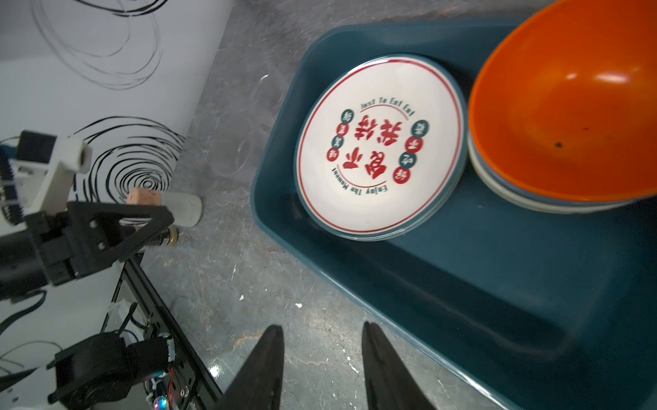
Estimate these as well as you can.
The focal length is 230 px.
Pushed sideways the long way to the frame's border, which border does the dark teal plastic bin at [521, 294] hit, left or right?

Left.

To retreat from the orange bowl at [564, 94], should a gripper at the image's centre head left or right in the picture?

Left.

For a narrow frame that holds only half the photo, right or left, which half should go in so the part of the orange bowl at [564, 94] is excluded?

Left.

